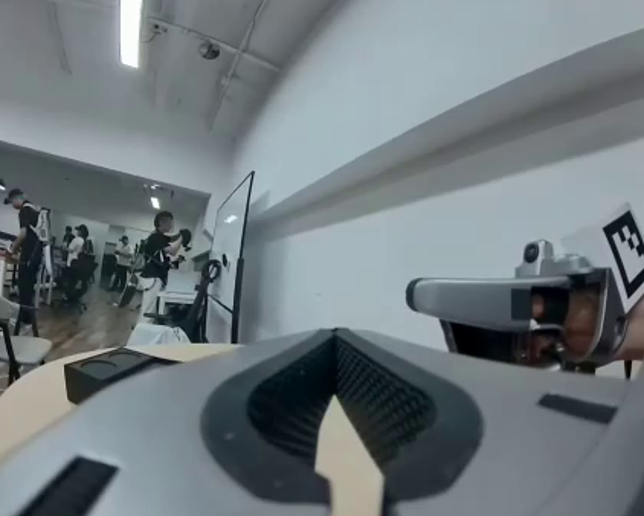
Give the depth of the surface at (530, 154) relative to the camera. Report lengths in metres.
The camera is 0.441 m from the surface at (530, 154).

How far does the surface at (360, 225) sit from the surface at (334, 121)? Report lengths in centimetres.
Around 49.0 cm, point to point.

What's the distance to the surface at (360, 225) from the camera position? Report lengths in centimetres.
That's 96.8 cm.

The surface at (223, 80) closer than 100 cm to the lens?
No.

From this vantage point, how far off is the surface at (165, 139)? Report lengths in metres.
Depth: 2.614 m.

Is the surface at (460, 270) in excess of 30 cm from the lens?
Yes.

